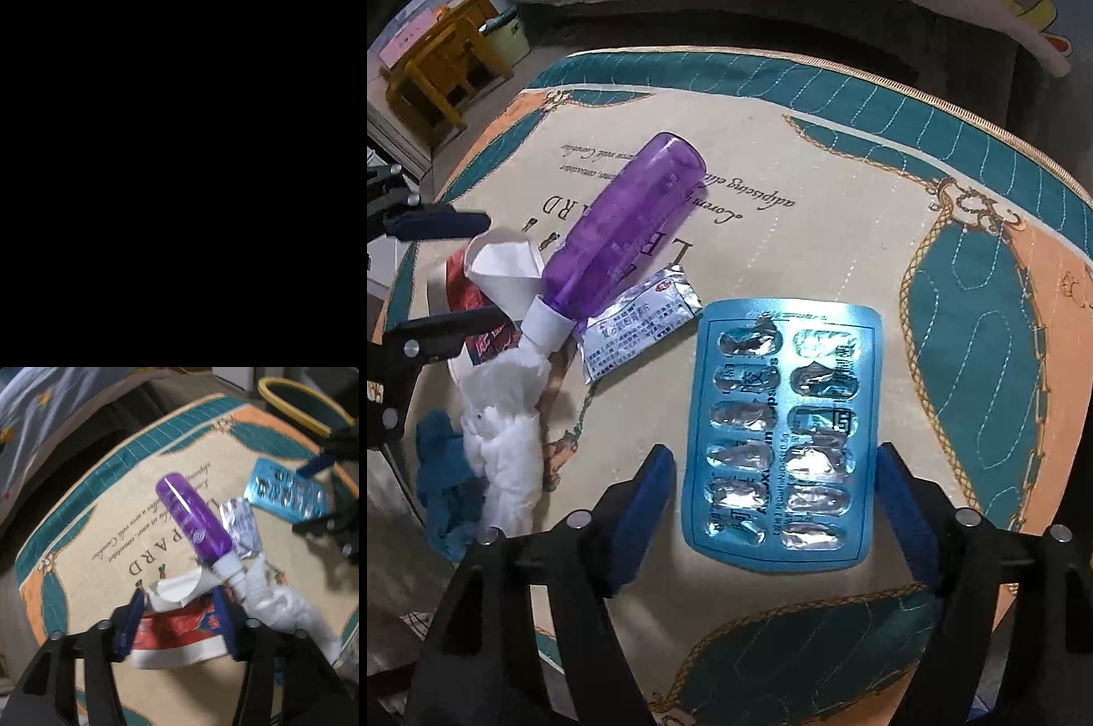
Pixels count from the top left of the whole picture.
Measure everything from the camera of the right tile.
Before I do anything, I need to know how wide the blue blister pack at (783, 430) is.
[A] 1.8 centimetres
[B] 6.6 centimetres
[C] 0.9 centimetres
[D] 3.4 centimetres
[B] 6.6 centimetres
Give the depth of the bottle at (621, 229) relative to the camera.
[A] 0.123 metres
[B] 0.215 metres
[A] 0.123 metres
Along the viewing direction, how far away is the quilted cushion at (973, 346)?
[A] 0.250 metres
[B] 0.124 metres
[B] 0.124 metres
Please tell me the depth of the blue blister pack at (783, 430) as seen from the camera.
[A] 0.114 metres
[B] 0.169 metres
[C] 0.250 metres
[A] 0.114 metres
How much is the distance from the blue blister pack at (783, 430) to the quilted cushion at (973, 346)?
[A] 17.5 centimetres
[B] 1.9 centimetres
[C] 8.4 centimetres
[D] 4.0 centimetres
[C] 8.4 centimetres
